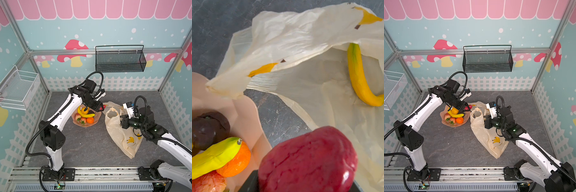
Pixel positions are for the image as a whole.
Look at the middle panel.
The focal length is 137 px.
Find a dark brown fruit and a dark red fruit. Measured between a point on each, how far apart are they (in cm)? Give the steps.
Dark brown fruit: at (208, 129), depth ≈ 22.1 cm
Dark red fruit: at (307, 172), depth ≈ 6.9 cm
Difference across the image ≈ 15.0 cm
Depth difference = 22.1 - 6.9 = 15.2 cm
Straight-line distance = √(difference across the image² + depth difference²) = √(15.0² + 15.2²) = 21.4 cm
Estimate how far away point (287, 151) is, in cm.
7.8
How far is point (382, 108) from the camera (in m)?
0.38
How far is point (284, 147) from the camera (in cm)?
8.0
